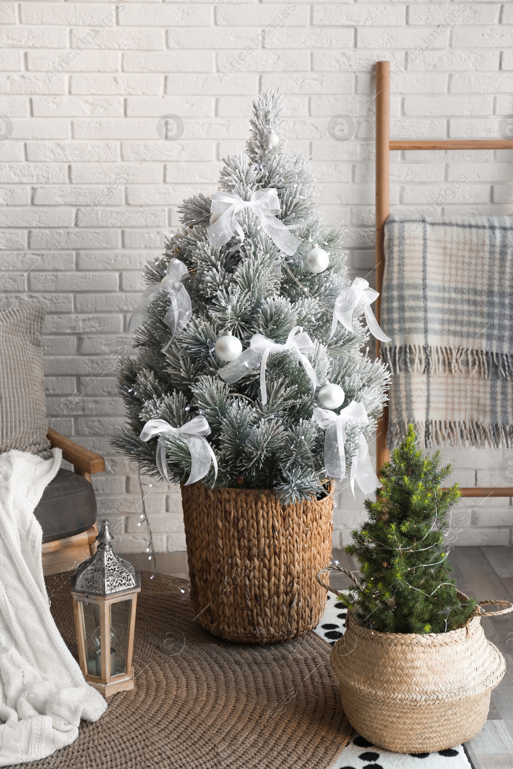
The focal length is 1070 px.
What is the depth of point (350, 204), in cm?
358.4
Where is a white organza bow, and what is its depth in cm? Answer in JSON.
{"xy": [263, 354], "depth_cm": 273.8}
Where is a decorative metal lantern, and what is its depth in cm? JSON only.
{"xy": [105, 617], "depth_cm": 276.3}
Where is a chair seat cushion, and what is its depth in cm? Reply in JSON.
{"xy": [66, 507], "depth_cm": 302.1}
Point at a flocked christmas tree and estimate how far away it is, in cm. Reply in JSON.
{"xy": [224, 350], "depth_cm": 272.9}
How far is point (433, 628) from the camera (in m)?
2.628
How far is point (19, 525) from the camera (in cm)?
291.1
